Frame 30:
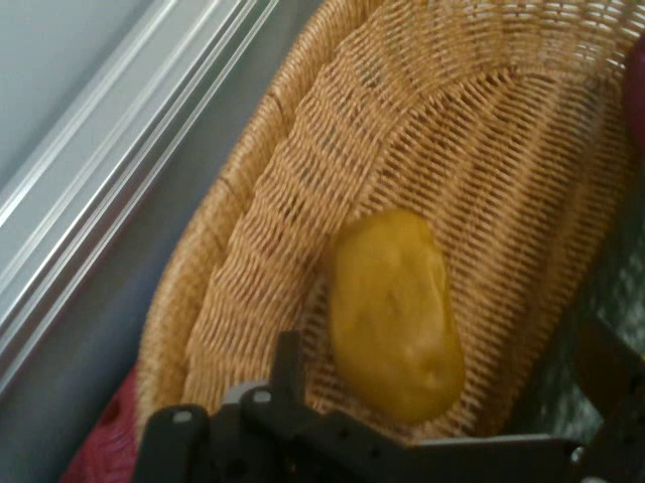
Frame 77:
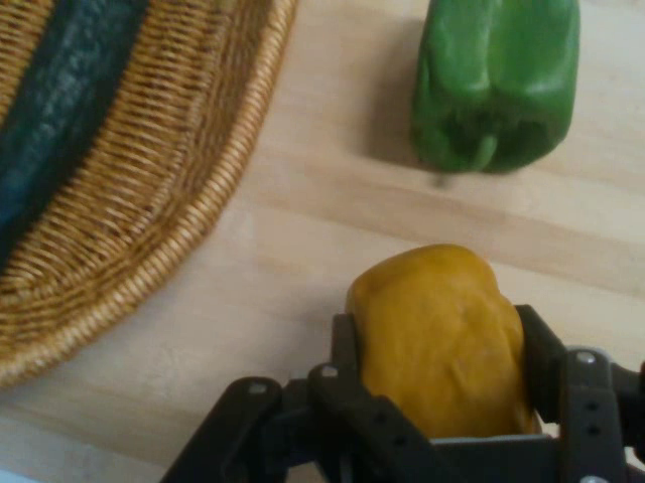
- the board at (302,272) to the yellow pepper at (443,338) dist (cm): 11.4
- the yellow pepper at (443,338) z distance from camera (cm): 16.2
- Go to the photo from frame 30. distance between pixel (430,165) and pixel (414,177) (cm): 1.1
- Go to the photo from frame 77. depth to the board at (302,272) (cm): 26.8
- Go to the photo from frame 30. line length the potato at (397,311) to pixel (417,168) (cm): 10.5
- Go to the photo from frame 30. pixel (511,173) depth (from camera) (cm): 32.2
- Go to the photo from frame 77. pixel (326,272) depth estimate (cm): 26.7
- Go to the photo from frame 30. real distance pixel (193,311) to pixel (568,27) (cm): 25.9
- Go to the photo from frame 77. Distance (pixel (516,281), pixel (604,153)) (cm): 7.3
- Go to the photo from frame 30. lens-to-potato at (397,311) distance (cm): 24.7
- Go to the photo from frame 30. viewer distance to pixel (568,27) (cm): 34.3
